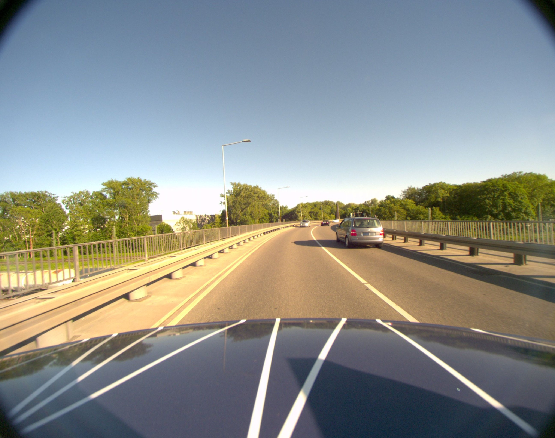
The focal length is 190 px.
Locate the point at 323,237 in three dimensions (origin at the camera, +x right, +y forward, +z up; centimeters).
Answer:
(387, 1676, -143)

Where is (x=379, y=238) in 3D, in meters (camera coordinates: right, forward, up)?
(4.31, 8.33, -0.76)

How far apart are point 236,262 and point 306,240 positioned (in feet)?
26.4

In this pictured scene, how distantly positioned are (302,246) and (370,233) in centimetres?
430

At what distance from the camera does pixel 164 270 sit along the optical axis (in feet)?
13.1

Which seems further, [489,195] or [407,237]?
[489,195]

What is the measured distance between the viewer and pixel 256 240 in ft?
49.0

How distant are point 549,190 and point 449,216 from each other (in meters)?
35.8

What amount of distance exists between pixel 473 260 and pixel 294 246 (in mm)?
7632

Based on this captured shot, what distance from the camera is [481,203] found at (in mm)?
75373

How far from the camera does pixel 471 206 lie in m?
79.1

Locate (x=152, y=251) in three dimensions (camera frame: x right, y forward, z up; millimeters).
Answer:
(-5192, 8015, -1235)

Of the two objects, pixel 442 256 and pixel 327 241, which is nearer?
pixel 442 256

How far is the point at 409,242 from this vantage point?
1055 cm

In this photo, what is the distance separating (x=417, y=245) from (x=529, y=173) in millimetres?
114285

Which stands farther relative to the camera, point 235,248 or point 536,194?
point 536,194

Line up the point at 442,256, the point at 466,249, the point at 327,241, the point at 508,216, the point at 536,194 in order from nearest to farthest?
1. the point at 466,249
2. the point at 442,256
3. the point at 327,241
4. the point at 508,216
5. the point at 536,194

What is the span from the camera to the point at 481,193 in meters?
76.1

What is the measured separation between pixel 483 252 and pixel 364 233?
11.7ft

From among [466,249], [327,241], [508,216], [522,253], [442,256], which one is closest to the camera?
[522,253]

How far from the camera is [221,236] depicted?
1551 centimetres

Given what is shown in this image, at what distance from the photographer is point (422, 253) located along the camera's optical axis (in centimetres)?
827

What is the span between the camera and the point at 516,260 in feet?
17.6
